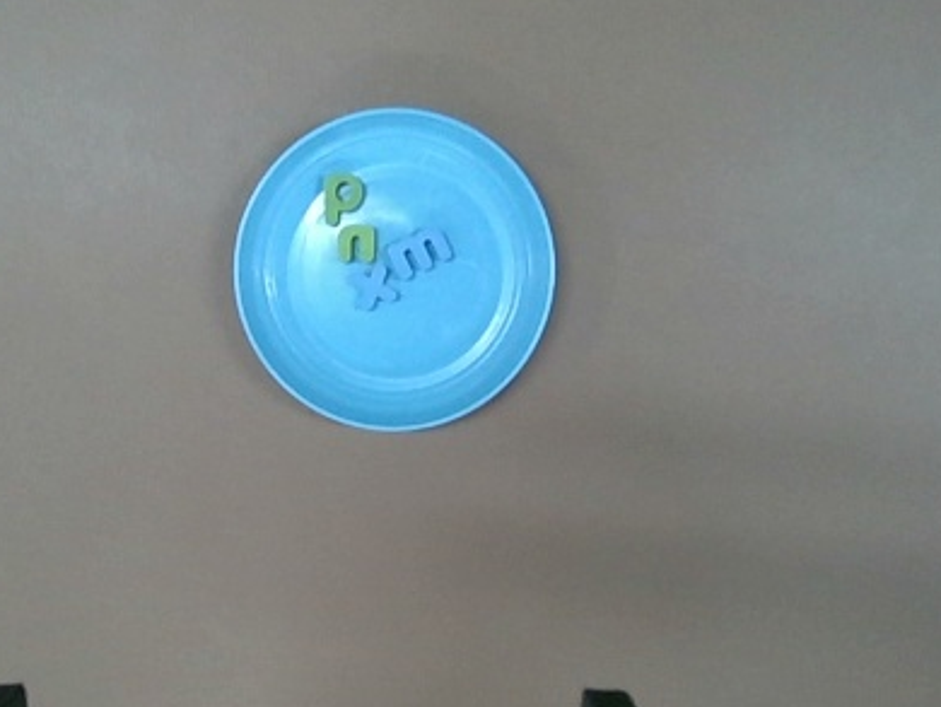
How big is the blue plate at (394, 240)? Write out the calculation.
Real size ~ 19.9 cm
Opposite edges: (394, 109), (394, 430)
Apparent size = 430 - 109 = 321 px
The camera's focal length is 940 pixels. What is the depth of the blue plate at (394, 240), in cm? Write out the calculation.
Depth = focal length * real size / apparent size = 940 * 19.9 / 321 = 58.3 cm
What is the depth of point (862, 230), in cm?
59.4
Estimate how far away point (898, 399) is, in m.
0.61
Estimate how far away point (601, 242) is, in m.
0.60
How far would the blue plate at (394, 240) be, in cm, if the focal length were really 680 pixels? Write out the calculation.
Depth = focal length * real size / apparent size = 680 * 19.9 / 321 = 42.2 cm
